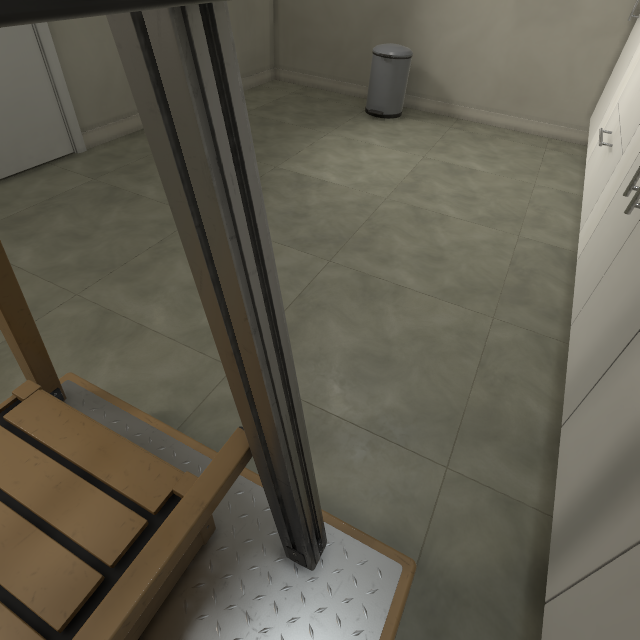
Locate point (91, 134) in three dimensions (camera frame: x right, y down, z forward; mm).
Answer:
(-1129, -917, 2078)

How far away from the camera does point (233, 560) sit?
0.63m

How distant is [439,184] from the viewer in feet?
6.72

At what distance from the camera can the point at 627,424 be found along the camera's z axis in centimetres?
59.3

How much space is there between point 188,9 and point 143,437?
28.12 inches

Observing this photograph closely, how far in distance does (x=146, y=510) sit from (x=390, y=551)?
0.37 metres

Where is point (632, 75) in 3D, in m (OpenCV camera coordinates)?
(1.232, -0.964, 1.658)

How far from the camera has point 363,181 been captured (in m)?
2.02

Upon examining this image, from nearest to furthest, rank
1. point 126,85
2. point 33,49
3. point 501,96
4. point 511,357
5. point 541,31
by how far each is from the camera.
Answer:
point 511,357 → point 33,49 → point 126,85 → point 541,31 → point 501,96

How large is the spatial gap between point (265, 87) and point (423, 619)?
3300 mm

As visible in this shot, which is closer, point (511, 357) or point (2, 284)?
point (2, 284)

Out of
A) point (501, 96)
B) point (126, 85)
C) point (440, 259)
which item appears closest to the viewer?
point (440, 259)

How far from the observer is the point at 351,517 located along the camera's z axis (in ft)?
2.80

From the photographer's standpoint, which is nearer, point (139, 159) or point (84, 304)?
point (84, 304)

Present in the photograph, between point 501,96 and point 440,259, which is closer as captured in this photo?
point 440,259

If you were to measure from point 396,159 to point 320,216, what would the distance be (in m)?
0.77

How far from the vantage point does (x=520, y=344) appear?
1258 millimetres

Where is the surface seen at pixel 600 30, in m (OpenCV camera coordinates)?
(1.518, -1.566, 2.275)

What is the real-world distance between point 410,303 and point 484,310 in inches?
9.48

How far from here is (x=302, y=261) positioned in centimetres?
150.1

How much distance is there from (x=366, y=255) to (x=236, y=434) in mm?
1161

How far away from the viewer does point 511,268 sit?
1553mm

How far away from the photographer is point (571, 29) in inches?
91.55
